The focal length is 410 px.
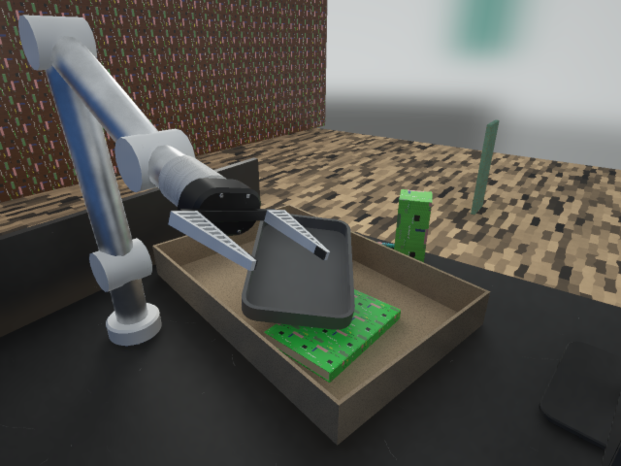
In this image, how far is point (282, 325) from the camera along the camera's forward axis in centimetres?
75.2

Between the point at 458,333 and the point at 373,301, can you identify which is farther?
the point at 373,301

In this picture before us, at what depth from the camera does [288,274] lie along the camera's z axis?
33.07 inches

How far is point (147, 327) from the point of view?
0.74 m

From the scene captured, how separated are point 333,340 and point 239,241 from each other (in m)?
0.47

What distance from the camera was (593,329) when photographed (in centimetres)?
78.3

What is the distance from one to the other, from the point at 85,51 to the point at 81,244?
0.47 metres

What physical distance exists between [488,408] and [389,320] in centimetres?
21.9

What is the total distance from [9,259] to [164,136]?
1.664 feet

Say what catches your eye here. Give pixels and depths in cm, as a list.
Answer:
- tray (302,277): 83.7 cm
- box (412,223): 92.8 cm
- book (332,344): 70.7 cm

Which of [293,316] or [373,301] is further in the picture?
[373,301]

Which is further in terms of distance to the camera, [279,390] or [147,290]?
[147,290]

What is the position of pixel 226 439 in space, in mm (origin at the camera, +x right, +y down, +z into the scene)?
(-116, 285, 565)

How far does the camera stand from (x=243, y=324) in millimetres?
678

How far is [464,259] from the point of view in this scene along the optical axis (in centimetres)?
250.6

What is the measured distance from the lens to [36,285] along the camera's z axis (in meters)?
0.85

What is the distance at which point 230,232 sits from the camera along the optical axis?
45.2 centimetres

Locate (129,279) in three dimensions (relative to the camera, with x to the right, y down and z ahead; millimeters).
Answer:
(-309, 79, 698)
